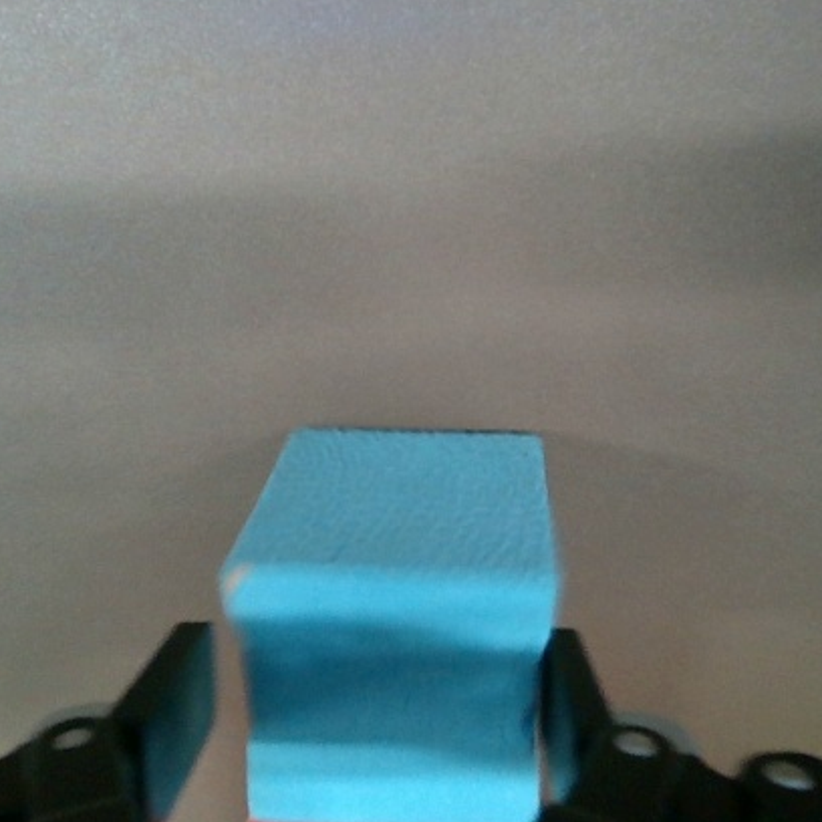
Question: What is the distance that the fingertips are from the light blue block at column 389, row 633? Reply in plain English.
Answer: I'd put it at 3.4 cm.

